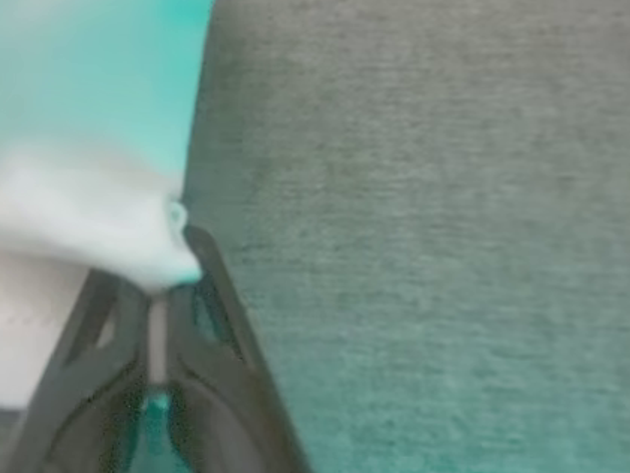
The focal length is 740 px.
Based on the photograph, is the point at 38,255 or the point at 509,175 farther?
the point at 509,175

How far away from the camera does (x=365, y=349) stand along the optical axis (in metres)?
0.101

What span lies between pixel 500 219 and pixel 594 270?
1.4 cm

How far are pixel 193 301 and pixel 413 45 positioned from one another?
6.6 centimetres

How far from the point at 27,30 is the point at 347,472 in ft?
0.217

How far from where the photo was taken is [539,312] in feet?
0.355

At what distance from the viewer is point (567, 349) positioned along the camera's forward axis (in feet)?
0.348

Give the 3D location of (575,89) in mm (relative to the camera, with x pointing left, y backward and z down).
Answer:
(-41, -129, -24)

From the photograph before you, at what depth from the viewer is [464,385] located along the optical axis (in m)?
0.101

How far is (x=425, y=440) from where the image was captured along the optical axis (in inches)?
3.82

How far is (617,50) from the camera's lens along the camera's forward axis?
0.135 metres

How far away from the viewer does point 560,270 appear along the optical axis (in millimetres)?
112

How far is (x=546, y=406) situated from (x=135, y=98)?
0.211ft

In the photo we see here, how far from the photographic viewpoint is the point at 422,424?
0.098 m

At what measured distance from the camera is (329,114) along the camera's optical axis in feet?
0.390

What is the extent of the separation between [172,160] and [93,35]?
0.061 ft

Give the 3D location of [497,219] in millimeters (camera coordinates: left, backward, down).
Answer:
(-25, -114, -3)

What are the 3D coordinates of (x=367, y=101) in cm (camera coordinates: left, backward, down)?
(-0.8, -12.1, -2.2)

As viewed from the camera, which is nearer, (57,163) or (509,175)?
(57,163)
